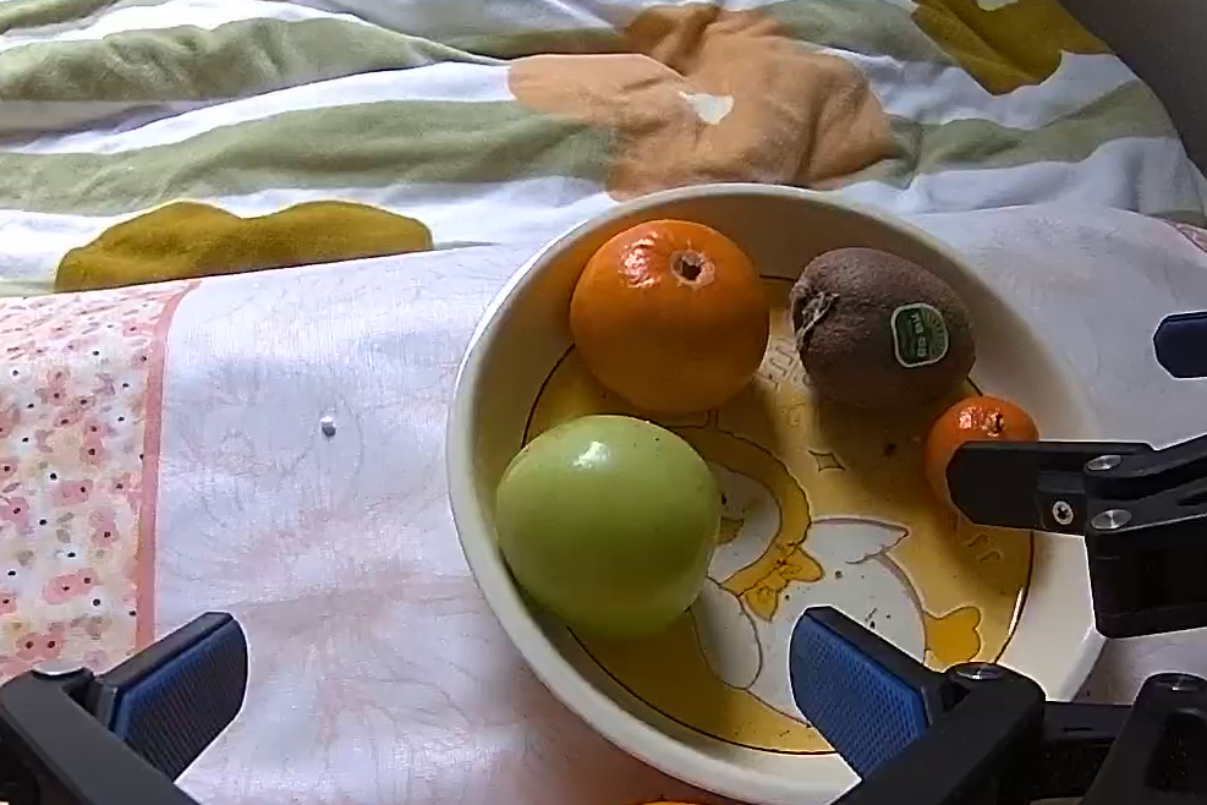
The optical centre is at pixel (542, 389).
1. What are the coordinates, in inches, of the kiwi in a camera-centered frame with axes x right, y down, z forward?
4.1, -1.0, 9.7
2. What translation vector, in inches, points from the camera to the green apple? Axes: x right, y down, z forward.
0.8, 0.9, 8.1
